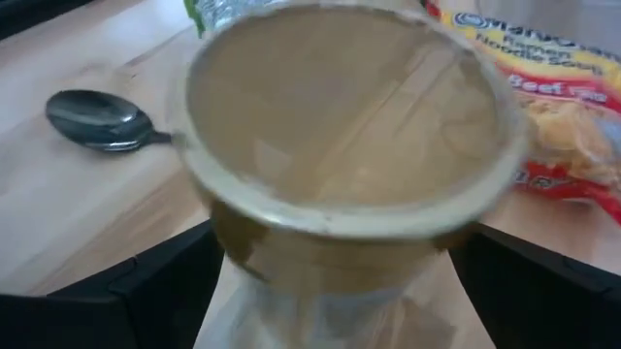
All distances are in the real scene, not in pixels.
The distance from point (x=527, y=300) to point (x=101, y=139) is 197mm.
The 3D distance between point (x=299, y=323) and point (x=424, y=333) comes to 53mm.
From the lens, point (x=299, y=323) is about 132mm away.
